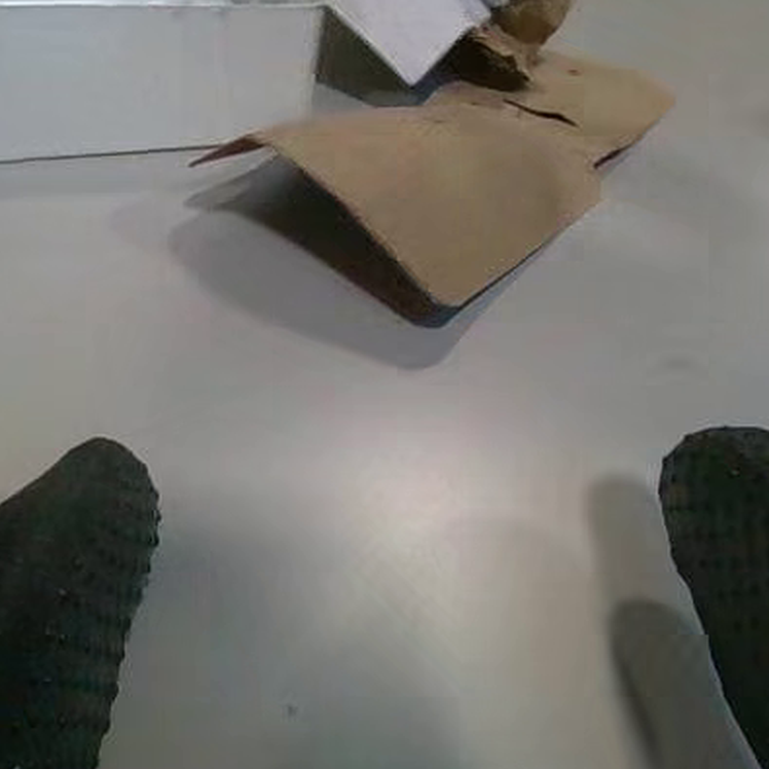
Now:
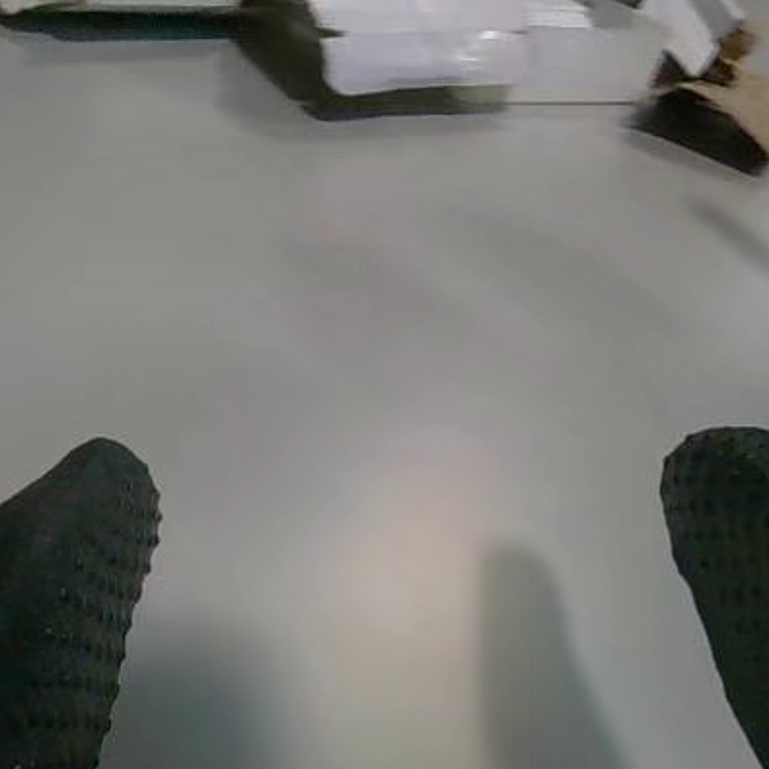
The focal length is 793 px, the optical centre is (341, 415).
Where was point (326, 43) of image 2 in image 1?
out of view
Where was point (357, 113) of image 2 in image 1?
out of view
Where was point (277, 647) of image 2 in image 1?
out of view
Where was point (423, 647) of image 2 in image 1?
out of view
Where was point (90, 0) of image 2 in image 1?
out of view
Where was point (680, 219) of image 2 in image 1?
hidden
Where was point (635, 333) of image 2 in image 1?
out of view
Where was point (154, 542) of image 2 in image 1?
on the gripper
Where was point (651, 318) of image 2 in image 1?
out of view
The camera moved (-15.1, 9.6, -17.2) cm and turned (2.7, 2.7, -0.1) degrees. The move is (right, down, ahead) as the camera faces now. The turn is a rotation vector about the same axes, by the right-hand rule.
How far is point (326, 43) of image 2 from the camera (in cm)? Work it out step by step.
Match in image 1: out of view, so can't triangulate
Estimated depth ~ 26.8 cm
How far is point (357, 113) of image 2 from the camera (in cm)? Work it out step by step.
Match in image 1: out of view, so can't triangulate
Estimated depth ~ 29.4 cm
